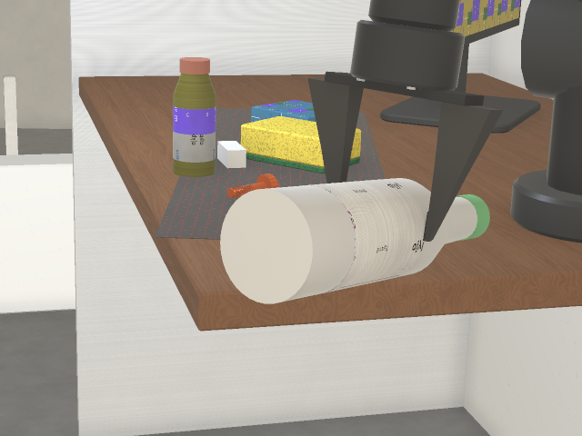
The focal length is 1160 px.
Q1. Looking at this photo, what's the depth of the block at 231,153, in metres?
A1. 1.20

Q2. quick q: the sponge at 289,143 under 2 m from the cam?
A2. Yes

Q3. How long would a straight line from the bolt at 261,183 to pixel 310,367 be, in metres?
A3. 0.96

Q4. what is distance of the bottle at 194,120 to the camera
Report lengths in metres.
A4. 1.14

Q5. I'd like the distance from the camera to the bolt at 261,183. Report lengths in metres.
A5. 1.07

